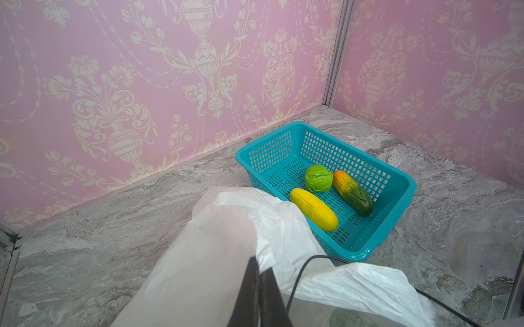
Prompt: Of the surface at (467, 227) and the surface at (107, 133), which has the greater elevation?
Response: surface at (107, 133)

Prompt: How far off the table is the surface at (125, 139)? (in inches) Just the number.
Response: 4.8

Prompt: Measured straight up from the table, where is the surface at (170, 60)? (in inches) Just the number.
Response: 11.2

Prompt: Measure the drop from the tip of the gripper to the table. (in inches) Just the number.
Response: 11.8

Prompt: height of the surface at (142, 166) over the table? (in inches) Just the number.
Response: 1.0

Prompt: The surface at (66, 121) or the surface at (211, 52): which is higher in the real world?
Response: surface at (211, 52)

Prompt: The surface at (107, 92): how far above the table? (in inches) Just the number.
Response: 9.5

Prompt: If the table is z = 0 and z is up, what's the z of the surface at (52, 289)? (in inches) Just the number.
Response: 0.0

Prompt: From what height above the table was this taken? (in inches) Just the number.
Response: 15.7

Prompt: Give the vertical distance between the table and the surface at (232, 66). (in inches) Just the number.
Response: 9.5

